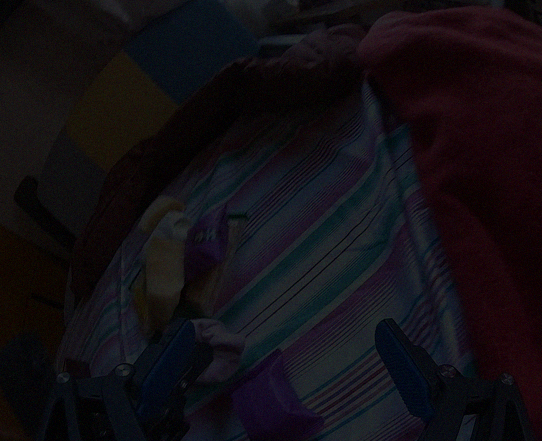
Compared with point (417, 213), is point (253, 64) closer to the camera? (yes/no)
No.

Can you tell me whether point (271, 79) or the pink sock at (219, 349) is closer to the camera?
Going with the pink sock at (219, 349).

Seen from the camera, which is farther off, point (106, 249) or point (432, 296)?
Probably point (106, 249).

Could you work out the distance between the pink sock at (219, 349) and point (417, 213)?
Around 17cm.

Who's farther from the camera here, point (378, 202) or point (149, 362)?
Point (378, 202), by depth.

